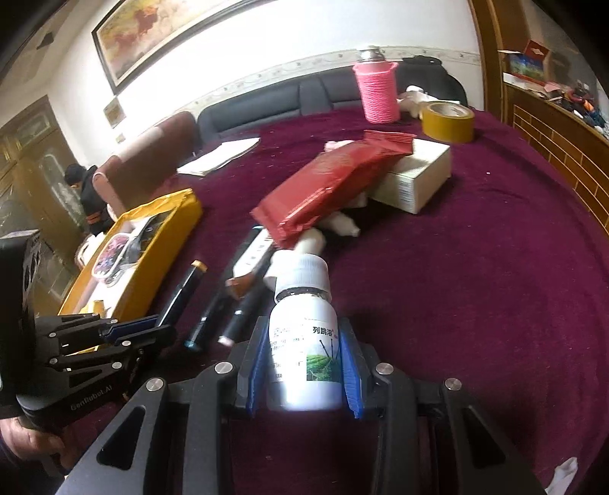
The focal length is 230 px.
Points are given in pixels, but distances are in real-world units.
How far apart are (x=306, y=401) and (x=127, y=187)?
1.517m

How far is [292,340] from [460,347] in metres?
0.121

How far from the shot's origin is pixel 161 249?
25.5cm

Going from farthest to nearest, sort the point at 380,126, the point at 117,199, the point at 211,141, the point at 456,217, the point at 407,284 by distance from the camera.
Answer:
the point at 211,141
the point at 117,199
the point at 380,126
the point at 456,217
the point at 407,284

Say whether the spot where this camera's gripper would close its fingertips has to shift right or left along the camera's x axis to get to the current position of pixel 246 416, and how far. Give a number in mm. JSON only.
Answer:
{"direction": "left", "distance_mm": 20}

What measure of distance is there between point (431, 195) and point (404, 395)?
0.227 metres

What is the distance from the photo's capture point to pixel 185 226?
0.303 meters

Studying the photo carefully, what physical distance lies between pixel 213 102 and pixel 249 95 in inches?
16.87

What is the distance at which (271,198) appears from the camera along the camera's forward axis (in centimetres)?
22.0

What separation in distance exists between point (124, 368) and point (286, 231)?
0.156 m

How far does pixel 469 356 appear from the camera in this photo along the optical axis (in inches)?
4.69

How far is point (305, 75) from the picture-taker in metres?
1.158

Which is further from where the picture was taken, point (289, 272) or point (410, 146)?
point (410, 146)

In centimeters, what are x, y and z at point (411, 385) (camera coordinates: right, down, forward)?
(3.7, 4.1, 6.5)

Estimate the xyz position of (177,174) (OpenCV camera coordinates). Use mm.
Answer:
(-341, -244, 548)

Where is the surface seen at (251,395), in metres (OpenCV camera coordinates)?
(-0.017, 0.045, 0.069)

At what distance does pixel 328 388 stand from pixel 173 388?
0.059 m

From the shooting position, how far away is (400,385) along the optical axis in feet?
0.215

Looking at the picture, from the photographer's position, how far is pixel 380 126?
40.2 cm

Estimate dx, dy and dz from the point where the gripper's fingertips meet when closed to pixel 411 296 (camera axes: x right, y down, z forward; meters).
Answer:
(0.083, -0.010, 0.034)

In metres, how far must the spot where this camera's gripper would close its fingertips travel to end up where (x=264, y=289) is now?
0.072

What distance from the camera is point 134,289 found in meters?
0.210

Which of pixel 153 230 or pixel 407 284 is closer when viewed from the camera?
pixel 407 284

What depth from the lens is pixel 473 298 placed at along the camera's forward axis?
0.144 m

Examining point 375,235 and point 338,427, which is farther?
point 375,235

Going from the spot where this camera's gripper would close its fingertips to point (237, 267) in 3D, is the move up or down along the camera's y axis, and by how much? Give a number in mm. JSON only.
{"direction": "up", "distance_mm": 32}

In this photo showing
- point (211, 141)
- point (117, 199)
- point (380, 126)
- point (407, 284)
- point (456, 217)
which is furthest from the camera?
point (211, 141)
